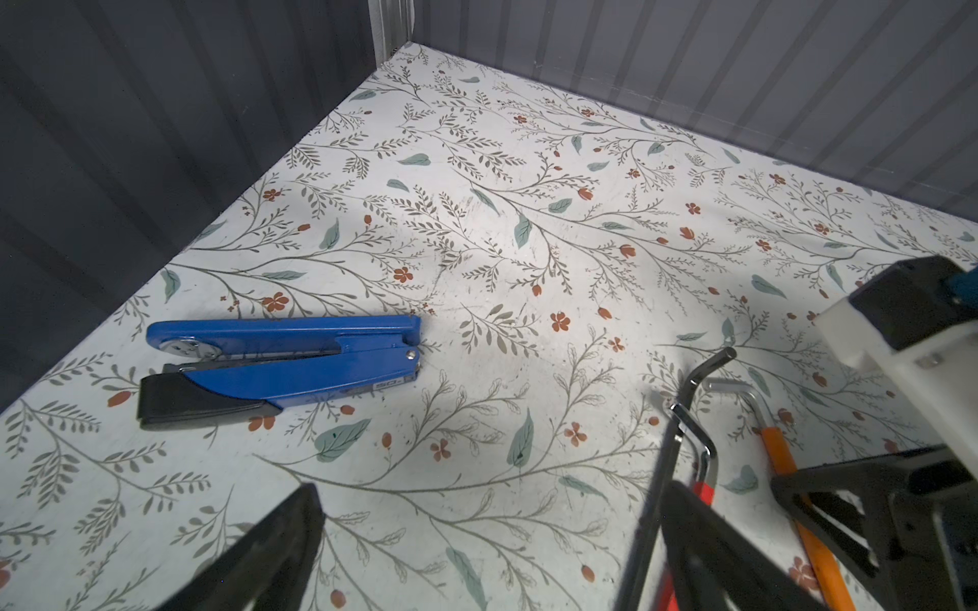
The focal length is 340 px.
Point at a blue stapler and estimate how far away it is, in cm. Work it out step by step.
Position in the image: (286, 365)
Opposite edges: (278, 320), (280, 411)
Apparent size = sqrt((280 - 278)^2 + (411 - 320)^2) = 91 px
True size ≈ 5.1 cm
Distance from the camera = focal length * true size / apparent size = 340 * 5.1 / 91 = 19.1 cm
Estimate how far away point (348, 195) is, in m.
0.310
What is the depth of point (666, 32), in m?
0.417
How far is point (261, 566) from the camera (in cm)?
7.1
